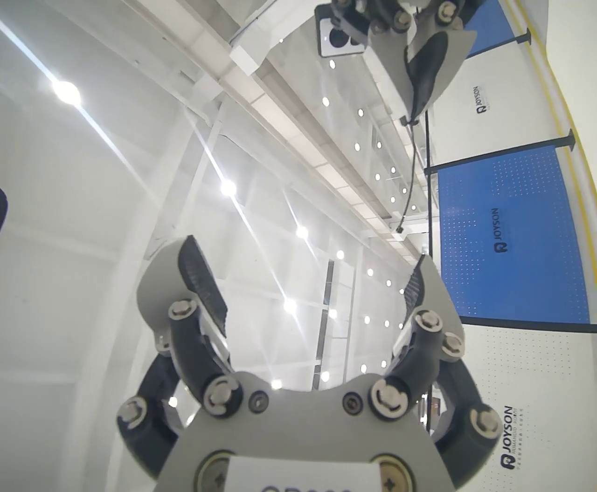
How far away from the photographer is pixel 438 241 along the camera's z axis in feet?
6.394

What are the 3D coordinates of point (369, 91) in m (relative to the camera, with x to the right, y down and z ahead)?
(1.532, -3.588, 5.018)

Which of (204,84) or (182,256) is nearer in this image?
(182,256)

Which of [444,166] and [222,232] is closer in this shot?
[444,166]

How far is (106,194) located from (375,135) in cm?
591.7

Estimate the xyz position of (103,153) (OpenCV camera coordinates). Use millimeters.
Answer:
(-3054, -1415, 3233)

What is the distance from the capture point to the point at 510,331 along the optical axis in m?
1.462

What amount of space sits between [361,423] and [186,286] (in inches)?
2.89

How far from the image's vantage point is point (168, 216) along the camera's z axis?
385.1cm

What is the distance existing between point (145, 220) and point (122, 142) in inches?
49.77

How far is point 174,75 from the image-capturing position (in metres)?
3.703

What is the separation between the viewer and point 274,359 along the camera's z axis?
4.662m

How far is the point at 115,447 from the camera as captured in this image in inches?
124.58

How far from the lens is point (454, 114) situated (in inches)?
84.24

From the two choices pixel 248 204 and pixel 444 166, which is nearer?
pixel 444 166

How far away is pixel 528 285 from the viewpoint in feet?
4.858

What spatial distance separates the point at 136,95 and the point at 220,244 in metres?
2.822
